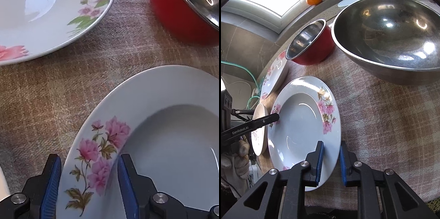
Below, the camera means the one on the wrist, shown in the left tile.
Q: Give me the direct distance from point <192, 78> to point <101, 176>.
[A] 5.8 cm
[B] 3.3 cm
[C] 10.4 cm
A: [C] 10.4 cm
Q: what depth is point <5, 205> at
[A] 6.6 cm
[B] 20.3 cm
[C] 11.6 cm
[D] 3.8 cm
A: [A] 6.6 cm
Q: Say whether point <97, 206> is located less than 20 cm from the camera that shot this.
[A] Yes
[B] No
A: [A] Yes
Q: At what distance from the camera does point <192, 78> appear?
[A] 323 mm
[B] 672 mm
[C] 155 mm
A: [C] 155 mm
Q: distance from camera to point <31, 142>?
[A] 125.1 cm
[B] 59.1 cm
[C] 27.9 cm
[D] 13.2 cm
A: [D] 13.2 cm
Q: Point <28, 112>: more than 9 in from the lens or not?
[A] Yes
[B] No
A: [B] No
